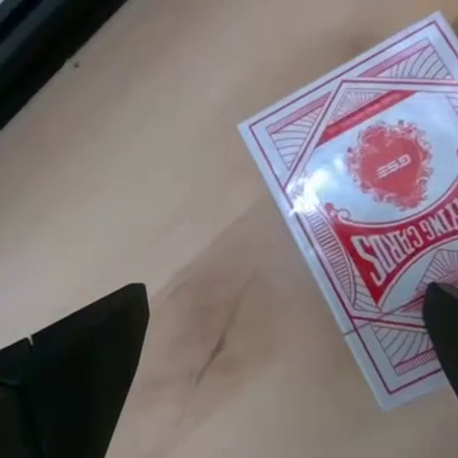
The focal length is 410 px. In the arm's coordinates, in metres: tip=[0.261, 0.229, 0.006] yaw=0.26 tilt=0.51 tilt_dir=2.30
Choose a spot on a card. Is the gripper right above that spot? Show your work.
Card: at (433, 239)
Going straight down, the gripper lands at: (300, 301)
Error right in the picture ≈ 0.038 m
Error up in the picture ≈ 0.018 m
Picture right, in the arm's axes = (cos(yaw), sin(yaw)) = (cos(0.26), sin(0.26)) = (0.966, 0.257)
Picture up, in the arm's axes = (-sin(yaw), cos(yaw)) = (-0.257, 0.966)
Move = error right * picture right + error up * picture up = 0.038 * (0.966, 0.257) + 0.018 * (-0.257, 0.966) = (0.032, 0.027) m
New position = tip + move = (0.261, 0.229) + (0.032, 0.027) = (0.293, 0.256) m
Distance to move = sqrt(0.032^2 + 0.027^2) = 0.042 m
Lined up (within 0.02 m)? 0.042 >= 0.02, so no
